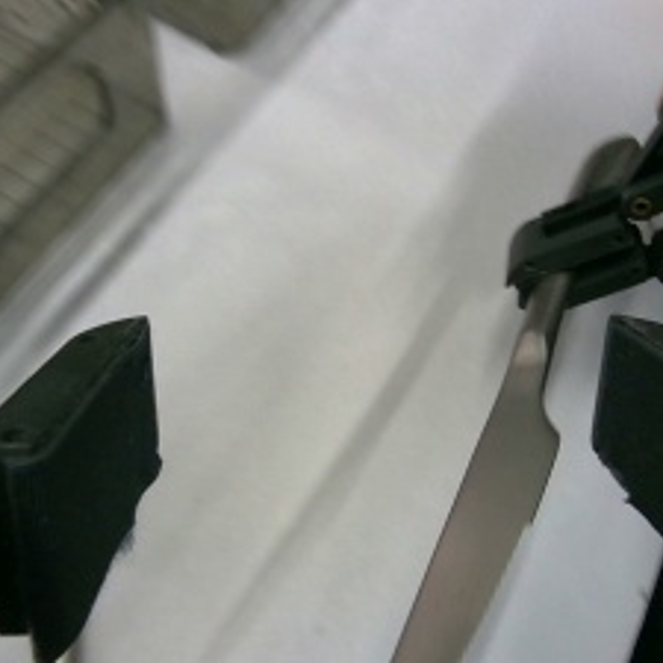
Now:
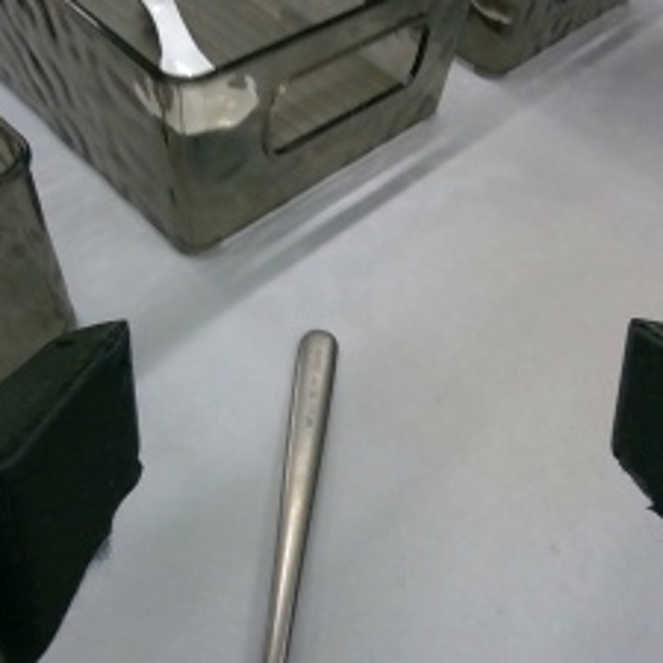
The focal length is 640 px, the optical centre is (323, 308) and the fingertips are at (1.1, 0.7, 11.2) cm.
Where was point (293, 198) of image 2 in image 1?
[10, 289]
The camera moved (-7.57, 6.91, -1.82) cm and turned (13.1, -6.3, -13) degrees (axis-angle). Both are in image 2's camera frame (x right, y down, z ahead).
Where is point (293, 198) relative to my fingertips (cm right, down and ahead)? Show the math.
Same point in image 1: (10, 289)
Lens distortion: small
Corrected for the turn = (10, 289) rotated by (-13.1, 6.3, 13) degrees = (86, 373)
Shift in x = 86 - 293 = -207 px
Pixels from centre = 86 - 323 = -237 px
Depth = (focal length * move right - pixels from centre * move ahead) / shift = (640 * (-7.57) - (-237) * (-1.82)) / (-207) = (-4844.8 - 431.34) / (-207) = -5276.14 / (-207) = 25.5 cm
Right of the camera = (x - centre x) * depth / focal length = (293 - 323) * 25.5 / 640 = -1.2 cm
Down from the camera = (y - centre y) * depth / focal length = (198 - 308) * 25.5 / 640 = -4.4 cm
From the fingertips = (right, down, depth) - fingertips = (-1.2, -4.4, 25.5) - (1.1, 0.7, 11.2) = (-2.3, -5.1, 14.3) cm
Between the fingers? no
